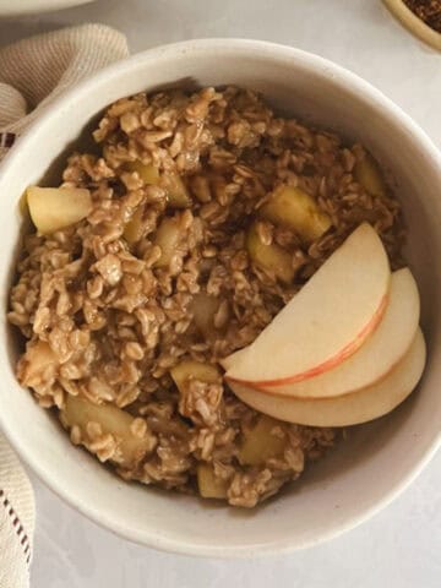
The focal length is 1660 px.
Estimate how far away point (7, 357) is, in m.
0.537
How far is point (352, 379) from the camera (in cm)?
52.9
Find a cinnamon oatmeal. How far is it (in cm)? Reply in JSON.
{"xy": [185, 286], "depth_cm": 54.1}
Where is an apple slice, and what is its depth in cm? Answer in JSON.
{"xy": [346, 403], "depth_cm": 53.4}
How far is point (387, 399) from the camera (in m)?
0.535
